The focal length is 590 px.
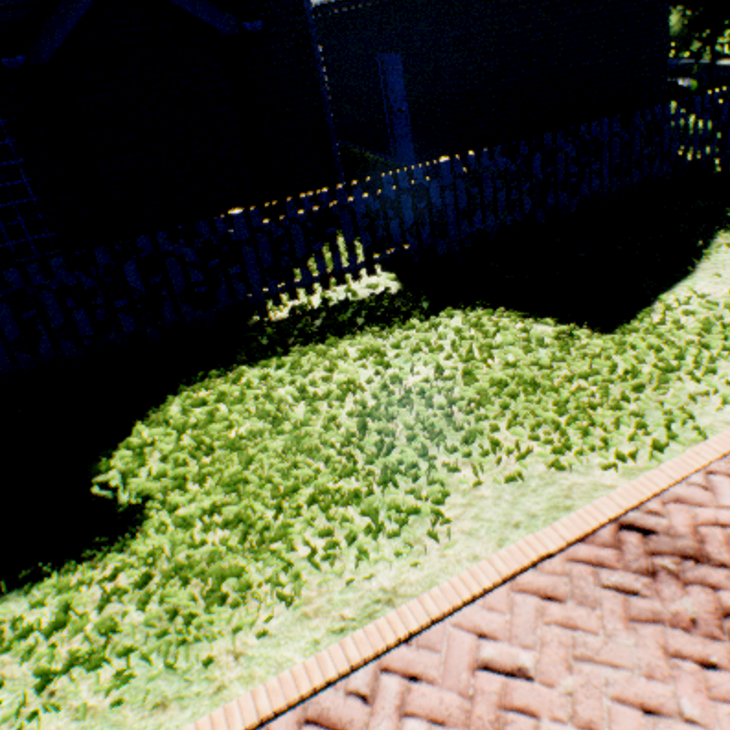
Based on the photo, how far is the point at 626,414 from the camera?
493cm

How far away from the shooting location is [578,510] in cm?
404

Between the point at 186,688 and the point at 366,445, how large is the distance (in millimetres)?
2020

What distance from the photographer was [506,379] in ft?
17.8

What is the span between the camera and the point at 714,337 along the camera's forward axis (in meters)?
5.79

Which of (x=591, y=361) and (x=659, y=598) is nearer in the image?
(x=659, y=598)

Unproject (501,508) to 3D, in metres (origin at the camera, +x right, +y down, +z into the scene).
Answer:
(0.97, 0.97, 4.22)

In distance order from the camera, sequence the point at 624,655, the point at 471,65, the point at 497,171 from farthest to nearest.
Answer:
the point at 471,65 > the point at 497,171 > the point at 624,655

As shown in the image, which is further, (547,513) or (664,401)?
(664,401)

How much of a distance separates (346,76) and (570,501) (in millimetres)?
13173

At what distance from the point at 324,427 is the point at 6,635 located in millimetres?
2440

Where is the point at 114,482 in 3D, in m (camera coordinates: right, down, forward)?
(-1.95, 0.88, 4.99)

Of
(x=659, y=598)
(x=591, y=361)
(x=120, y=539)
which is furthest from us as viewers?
(x=591, y=361)

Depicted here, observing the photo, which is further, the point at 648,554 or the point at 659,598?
the point at 648,554

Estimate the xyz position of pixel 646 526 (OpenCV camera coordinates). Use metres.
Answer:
(1.86, 1.03, 3.89)

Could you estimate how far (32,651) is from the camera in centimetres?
385

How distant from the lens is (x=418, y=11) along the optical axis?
9967mm

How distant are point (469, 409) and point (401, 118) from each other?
934 centimetres

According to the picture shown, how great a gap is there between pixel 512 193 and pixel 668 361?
335cm

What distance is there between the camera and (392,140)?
1306 centimetres

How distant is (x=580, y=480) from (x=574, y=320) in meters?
2.68

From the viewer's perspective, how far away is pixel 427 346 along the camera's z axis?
6150 mm

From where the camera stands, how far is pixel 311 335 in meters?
6.58
